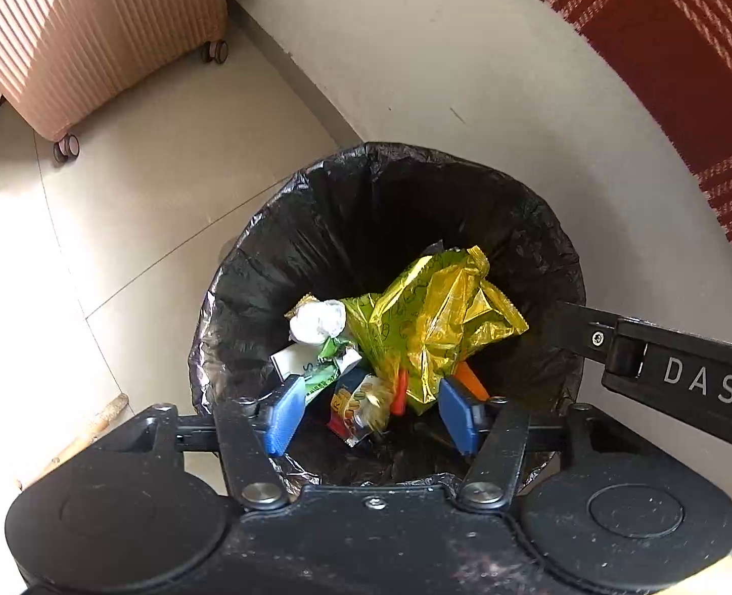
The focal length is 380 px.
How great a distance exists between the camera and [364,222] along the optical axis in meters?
0.316

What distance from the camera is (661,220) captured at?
25.6 cm

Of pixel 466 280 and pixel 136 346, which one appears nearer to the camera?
pixel 466 280

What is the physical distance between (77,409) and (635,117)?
0.942 meters

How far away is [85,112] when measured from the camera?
22.34 inches

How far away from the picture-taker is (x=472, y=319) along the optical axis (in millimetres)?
354

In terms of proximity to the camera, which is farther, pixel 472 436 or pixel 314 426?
pixel 314 426

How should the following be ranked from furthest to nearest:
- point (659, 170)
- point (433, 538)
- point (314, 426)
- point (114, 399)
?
1. point (114, 399)
2. point (314, 426)
3. point (659, 170)
4. point (433, 538)

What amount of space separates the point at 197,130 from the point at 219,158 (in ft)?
0.308

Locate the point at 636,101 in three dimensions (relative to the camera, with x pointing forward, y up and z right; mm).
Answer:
(209, 154, 211)

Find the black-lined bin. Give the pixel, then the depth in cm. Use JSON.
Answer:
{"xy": [327, 216], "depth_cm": 29.3}

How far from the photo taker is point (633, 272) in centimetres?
31.9

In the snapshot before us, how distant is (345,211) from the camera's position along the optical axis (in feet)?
0.977

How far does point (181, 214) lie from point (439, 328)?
551 mm

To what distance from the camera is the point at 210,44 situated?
663 mm

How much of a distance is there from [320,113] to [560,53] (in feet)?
1.797

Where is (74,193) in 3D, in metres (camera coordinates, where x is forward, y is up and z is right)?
(0.622, 0.223, -0.641)

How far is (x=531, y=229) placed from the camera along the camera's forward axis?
0.295 m
